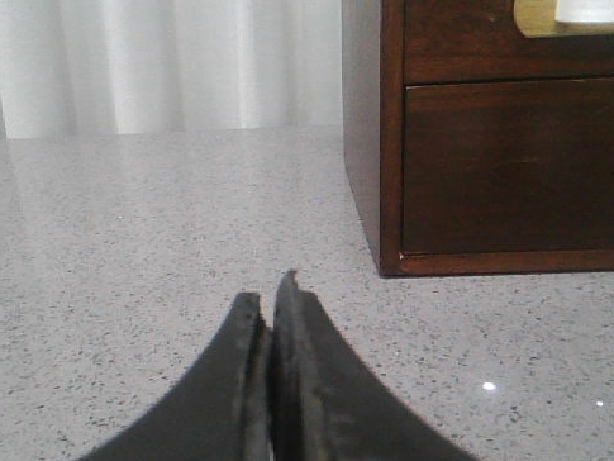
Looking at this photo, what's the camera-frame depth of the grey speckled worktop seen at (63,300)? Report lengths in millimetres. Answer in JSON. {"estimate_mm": 366}
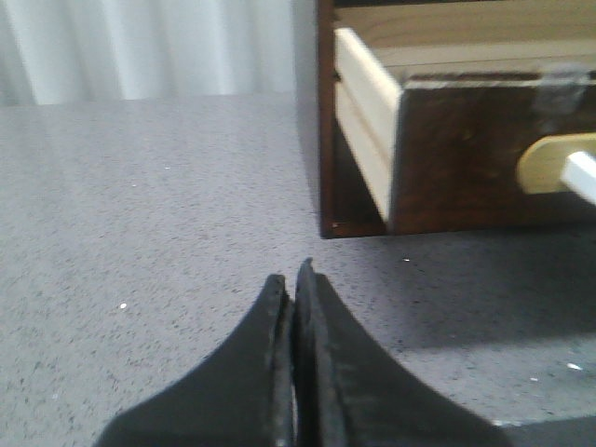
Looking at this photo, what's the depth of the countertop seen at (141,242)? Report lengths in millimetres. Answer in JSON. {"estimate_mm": 411}
